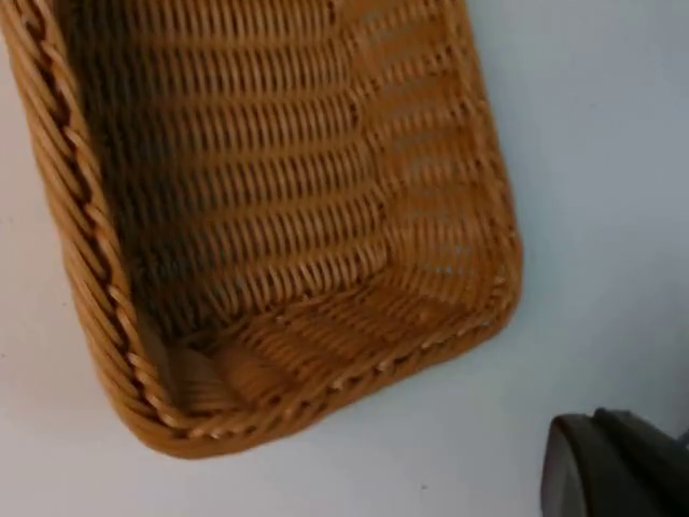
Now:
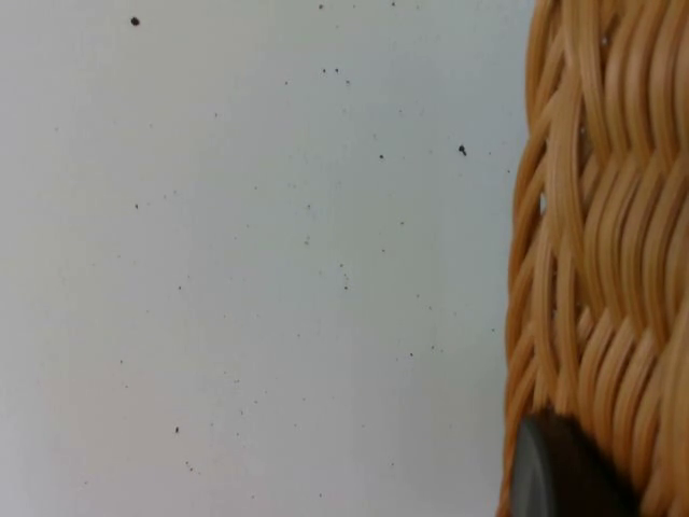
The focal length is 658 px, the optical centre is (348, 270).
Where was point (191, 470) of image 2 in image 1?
out of view
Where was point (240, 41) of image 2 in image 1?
out of view
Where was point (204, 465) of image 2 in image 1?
out of view
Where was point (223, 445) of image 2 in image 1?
out of view
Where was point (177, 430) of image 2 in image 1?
out of view
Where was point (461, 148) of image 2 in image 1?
out of view
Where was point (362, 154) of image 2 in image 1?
out of view
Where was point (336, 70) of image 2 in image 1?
out of view
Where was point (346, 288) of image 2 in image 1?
out of view
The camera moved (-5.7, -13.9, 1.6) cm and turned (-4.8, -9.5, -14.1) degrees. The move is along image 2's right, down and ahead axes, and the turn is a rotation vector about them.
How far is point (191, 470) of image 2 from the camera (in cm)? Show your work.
In image 1: out of view, so can't triangulate
Depth ≈ 21.3 cm
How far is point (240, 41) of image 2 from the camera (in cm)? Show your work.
In image 1: out of view, so can't triangulate
Depth ≈ 20.1 cm
